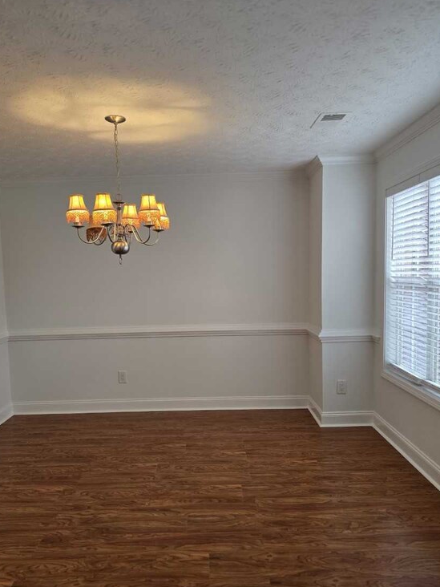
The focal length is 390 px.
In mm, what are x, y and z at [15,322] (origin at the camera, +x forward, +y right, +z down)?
(4316, -2285, 328)

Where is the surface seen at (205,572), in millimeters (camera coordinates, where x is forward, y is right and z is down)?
(1949, -74, 1422)

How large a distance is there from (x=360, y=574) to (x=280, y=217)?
326 cm

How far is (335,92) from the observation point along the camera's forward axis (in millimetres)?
2430

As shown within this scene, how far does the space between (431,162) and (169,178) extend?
2.49 m

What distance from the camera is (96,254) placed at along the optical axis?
4303mm

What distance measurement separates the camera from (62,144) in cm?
317

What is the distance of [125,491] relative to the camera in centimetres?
270

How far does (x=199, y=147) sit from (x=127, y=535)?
2909 mm

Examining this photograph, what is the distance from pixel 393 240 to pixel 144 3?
2.73m

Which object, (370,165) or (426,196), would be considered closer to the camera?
(426,196)

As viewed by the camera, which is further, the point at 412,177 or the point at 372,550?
the point at 412,177

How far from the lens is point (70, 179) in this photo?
424 centimetres

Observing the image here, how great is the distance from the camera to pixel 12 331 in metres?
4.31

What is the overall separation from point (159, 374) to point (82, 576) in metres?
2.52

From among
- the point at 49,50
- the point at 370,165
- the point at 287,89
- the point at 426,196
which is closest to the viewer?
the point at 49,50

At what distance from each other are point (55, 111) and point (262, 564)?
2.92 meters

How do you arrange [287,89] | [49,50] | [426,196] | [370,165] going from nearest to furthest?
1. [49,50]
2. [287,89]
3. [426,196]
4. [370,165]

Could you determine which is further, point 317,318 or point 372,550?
point 317,318

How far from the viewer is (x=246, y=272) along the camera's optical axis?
4.35m

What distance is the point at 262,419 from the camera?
4065 millimetres

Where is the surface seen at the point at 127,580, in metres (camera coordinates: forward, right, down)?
(1.89, -0.46, 1.43)

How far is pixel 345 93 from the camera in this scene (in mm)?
2444
